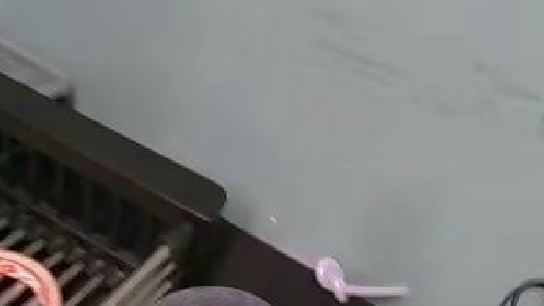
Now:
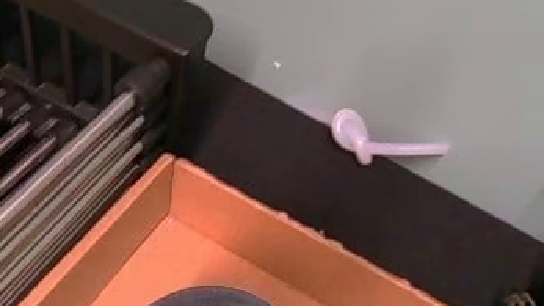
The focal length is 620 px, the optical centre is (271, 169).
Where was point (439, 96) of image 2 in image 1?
[398, 249]
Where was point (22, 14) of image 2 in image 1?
[85, 183]
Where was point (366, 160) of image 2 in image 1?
[343, 299]
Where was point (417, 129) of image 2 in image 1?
[383, 274]
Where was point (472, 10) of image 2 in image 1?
[418, 188]
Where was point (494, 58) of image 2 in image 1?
[436, 223]
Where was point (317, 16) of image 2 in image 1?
[305, 186]
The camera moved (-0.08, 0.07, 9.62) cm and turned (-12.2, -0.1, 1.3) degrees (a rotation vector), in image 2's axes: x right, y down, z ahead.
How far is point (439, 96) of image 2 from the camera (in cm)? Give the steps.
In image 1: (398, 249)
Lens distortion: small
Corrected for the turn = (398, 249) rotated by (12.2, 0.1, -1.3) degrees = (399, 114)
Shift in x = 399 - 439 = -40 px
Pixels from centre = 399 - 271 = 128 px
Depth = (focal length · move right - pixels from centre · move ahead) / shift = (620 · (-0.08) - 128 · 9.62) / (-40) = (-49.6 - 1231.36) / (-40) = -1280.96 / (-40) = 32.0 cm
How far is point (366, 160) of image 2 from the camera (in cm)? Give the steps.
In image 1: (343, 299)
Lens distortion: small
Corrected for the turn = (343, 299) rotated by (12.2, 0.1, -1.3) degrees = (344, 164)
Shift in x = 344 - 366 = -22 px
Pixels from centre = 344 - 271 = 73 px
Depth = (focal length · move right - pixels from centre · move ahead) / shift = (620 · (-0.08) - 73 · 9.62) / (-22) = (-49.6 - 702.26) / (-22) = -751.86 / (-22) = 34.2 cm
